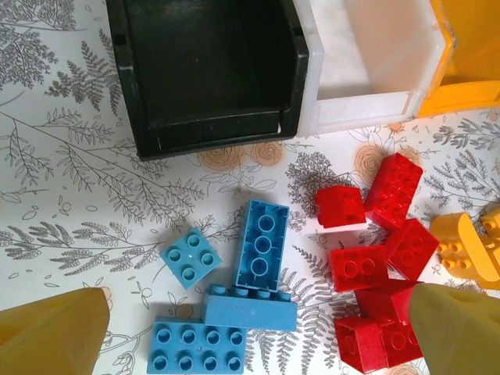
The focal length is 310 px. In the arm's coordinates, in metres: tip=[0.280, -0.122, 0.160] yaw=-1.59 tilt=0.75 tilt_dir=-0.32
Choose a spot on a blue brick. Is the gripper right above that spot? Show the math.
Blue brick: pixel (186, 345)
Where the gripper would land: (205, 281)
Gap right in the image ≈ -0.013 m
Gap up in the image ≈ -0.040 m
Image right, in the arm's axes = (cos(yaw), sin(yaw)) = (cos(-1.59), sin(-1.59)) = (-0.019, -1.000)
Image up, in the arm's axes = (-sin(yaw), cos(yaw)) = (1.000, -0.019)
Move = gap right × image right + gap up × image up = -0.013 × (-0.019, -1.000) + (-0.040) × (1.000, -0.019) = (-0.040, 0.014) m
Target = tip + move = (0.280, -0.122) + (-0.040, 0.014) = (0.240, -0.108) m
Length of the move = √((-0.040)² + 0.014²) = 0.042 m
Lined up (within 0.02 m)? 0.042 ≥ 0.02, so no
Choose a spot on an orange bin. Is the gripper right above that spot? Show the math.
Orange bin: pixel (466, 83)
Where the gripper would land: (205, 281)
Gap right in the image ≈ 0.225 m
Gap up in the image ≈ 0.169 m
Image right, in the arm's axes = (cos(yaw), sin(yaw)) = (cos(-1.59), sin(-1.59)) = (-0.019, -1.000)
Image up, in the arm's axes = (-sin(yaw), cos(yaw)) = (1.000, -0.019)
Move = gap right × image right + gap up × image up = 0.225 × (-0.019, -1.000) + 0.169 × (1.000, -0.019) = (0.165, -0.228) m
Target = tip + move = (0.280, -0.122) + (0.165, -0.228) = (0.445, -0.350) m
Length of the move = √(0.165² + (-0.228)²) = 0.281 m
Lined up (within 0.02 m)? 0.281 ≥ 0.02, so no
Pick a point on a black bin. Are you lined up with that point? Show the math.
Black bin: pixel (212, 70)
Where the gripper would land: (205, 281)
Gap right in the image ≈ 0.001 m
Gap up in the image ≈ 0.176 m
Image right, in the arm's axes = (cos(yaw), sin(yaw)) = (cos(-1.59), sin(-1.59)) = (-0.019, -1.000)
Image up, in the arm's axes = (-sin(yaw), cos(yaw)) = (1.000, -0.019)
Move = gap right × image right + gap up × image up = 0.001 × (-0.019, -1.000) + 0.176 × (1.000, -0.019) = (0.176, -0.004) m
Target = tip + move = (0.280, -0.122) + (0.176, -0.004) = (0.456, -0.126) m
Length of the move = √(0.176² + (-0.004)²) = 0.176 m
Lined up (within 0.02 m)? 0.176 ≥ 0.02, so no
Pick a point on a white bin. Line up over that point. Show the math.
White bin: pixel (376, 50)
Where the gripper would land: (205, 281)
Gap right in the image ≈ 0.156 m
Gap up in the image ≈ 0.213 m
Image right, in the arm's axes = (cos(yaw), sin(yaw)) = (cos(-1.59), sin(-1.59)) = (-0.019, -1.000)
Image up, in the arm's axes = (-sin(yaw), cos(yaw)) = (1.000, -0.019)
Move = gap right × image right + gap up × image up = 0.156 × (-0.019, -1.000) + 0.213 × (1.000, -0.019) = (0.210, -0.160) m
Target = tip + move = (0.280, -0.122) + (0.210, -0.160) = (0.490, -0.282) m
Length of the move = √(0.210² + (-0.160)²) = 0.264 m
Lined up before moving (within 0.02 m)? 0.264 ≥ 0.02, so no
